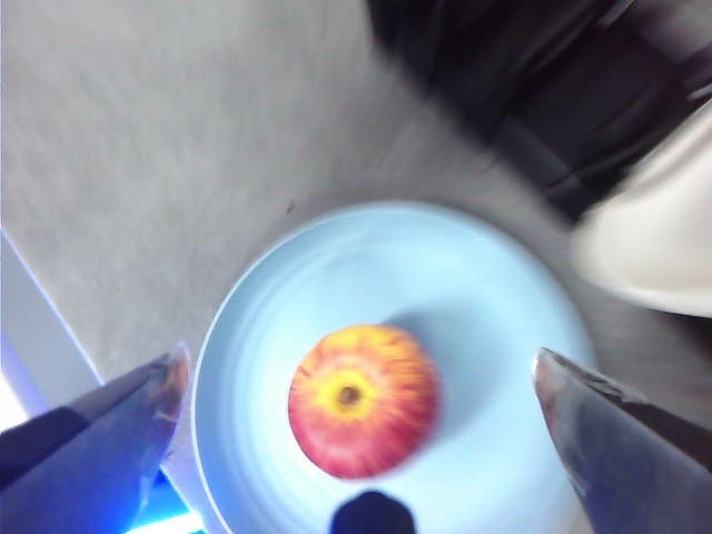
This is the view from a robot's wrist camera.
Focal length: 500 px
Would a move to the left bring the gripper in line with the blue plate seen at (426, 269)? no
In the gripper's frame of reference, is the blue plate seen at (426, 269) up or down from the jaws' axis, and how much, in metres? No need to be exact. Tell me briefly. Move the gripper 0.03 meters down.
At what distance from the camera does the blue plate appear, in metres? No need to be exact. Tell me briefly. It's about 0.28 meters away.
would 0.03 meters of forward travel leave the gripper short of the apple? yes
